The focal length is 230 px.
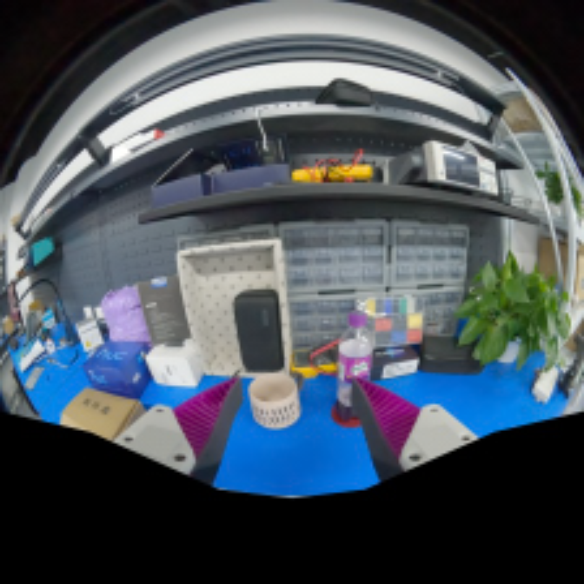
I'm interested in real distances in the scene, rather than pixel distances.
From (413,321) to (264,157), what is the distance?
23.44 inches

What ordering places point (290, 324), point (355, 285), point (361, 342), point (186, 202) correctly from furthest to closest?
point (290, 324) → point (355, 285) → point (186, 202) → point (361, 342)

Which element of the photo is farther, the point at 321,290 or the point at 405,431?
the point at 321,290

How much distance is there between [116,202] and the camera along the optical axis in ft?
2.225

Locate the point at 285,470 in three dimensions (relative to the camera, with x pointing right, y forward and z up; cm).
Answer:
(-1.3, 30.3, -31.1)

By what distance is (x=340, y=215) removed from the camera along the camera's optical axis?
2.224 feet

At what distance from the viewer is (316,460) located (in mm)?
320

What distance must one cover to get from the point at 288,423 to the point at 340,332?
307 mm

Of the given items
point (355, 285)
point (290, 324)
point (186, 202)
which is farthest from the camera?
point (290, 324)

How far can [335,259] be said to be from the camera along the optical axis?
22.15 inches

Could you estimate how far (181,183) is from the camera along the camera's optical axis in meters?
0.442

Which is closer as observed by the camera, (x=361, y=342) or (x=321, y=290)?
(x=361, y=342)

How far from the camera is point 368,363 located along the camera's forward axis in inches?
13.90

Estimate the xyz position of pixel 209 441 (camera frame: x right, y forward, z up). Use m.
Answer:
(-0.037, 0.080, -0.067)

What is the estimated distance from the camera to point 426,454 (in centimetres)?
5.6

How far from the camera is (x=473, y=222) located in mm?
647

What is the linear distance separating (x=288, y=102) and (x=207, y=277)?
0.590 m

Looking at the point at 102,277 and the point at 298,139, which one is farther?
the point at 102,277

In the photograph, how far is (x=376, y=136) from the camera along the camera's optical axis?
58.3 cm

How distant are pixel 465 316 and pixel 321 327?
0.417m

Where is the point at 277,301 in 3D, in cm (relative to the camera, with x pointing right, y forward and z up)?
(-3.4, 51.4, -2.2)

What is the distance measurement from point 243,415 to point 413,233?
0.605 metres

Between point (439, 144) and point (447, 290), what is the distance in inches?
16.92
